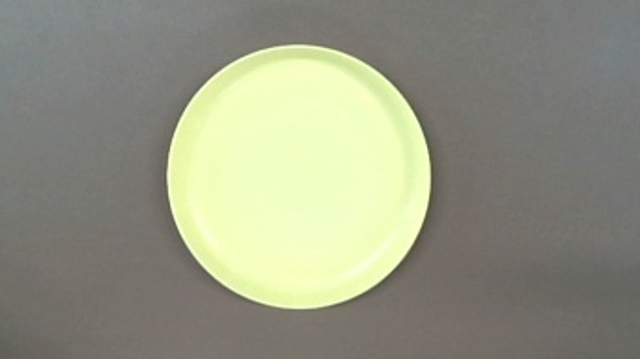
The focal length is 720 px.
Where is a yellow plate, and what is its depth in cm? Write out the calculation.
Position in the image: (298, 158)
Endpoints: (206, 84), (391, 270)
Span in the image = sqrt((391 - 206)^2 + (270 - 84)^2) = 262 px
True span: about 18.6 cm
Depth = focal length * true span / span in the image = 720 * 18.6 / 262 = 51.1 cm
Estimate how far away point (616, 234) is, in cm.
51.9
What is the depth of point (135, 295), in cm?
54.7
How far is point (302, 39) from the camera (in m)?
0.497
